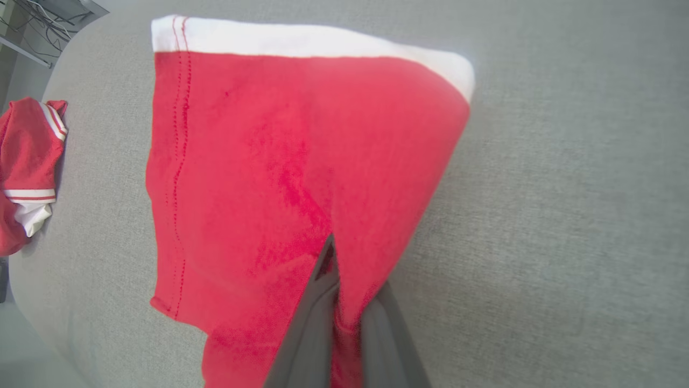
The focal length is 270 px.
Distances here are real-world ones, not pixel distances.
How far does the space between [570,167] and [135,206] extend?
304 millimetres

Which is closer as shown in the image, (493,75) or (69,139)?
(493,75)

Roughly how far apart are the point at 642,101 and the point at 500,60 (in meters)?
0.067

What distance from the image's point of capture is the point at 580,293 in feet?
0.364

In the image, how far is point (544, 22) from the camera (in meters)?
0.144

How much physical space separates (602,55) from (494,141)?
0.070 m

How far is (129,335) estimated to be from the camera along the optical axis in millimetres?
207

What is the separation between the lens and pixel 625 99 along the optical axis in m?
0.120

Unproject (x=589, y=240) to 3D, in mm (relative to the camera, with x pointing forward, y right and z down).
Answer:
(113, 107, 20)

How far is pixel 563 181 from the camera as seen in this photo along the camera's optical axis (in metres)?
0.122

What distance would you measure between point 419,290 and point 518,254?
0.049m

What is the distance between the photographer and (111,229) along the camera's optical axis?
9.24 inches

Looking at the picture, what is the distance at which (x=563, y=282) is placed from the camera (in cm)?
11.4

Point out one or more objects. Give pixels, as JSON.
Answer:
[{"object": "white band", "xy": [301, 40]}]

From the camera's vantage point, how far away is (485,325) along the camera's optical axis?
0.121 m

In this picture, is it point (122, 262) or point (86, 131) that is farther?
point (86, 131)

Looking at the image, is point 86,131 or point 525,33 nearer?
point 525,33

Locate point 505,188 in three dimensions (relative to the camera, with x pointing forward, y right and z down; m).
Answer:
(0.130, 0.079, -0.003)
